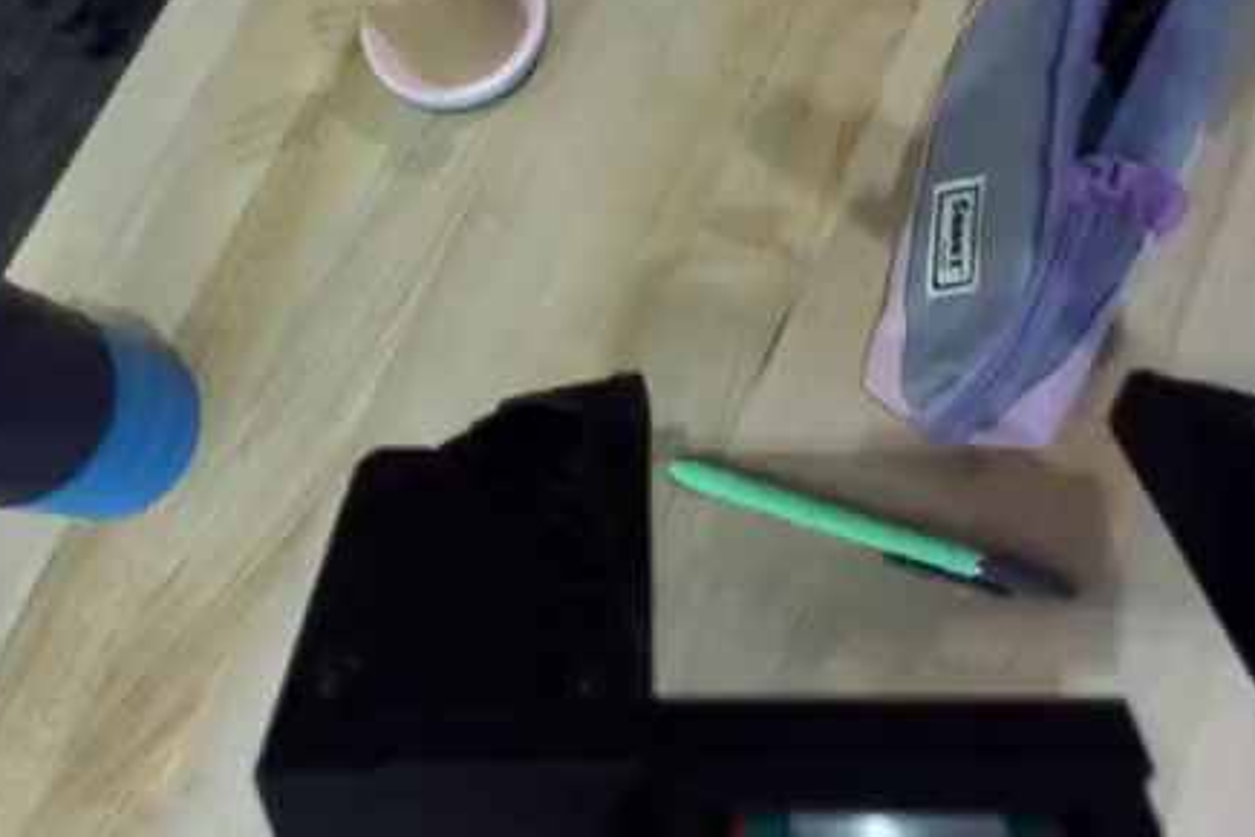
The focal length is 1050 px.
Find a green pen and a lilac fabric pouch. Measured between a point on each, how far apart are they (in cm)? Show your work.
Green pen: at (930, 552), depth ≈ 36.7 cm
Lilac fabric pouch: at (1086, 70), depth ≈ 32.0 cm
Gap in the image plane ≈ 16.0 cm
Depth gap = 36.7 - 32.0 = 4.7 cm
Total distance = sqrt(gap in the image plane^2 + depth gap^2) = sqrt(16.0^2 + 4.7^2) = 16.7 cm
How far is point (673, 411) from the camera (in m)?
0.400
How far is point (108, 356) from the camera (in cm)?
37.2
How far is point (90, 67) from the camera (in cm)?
146.5
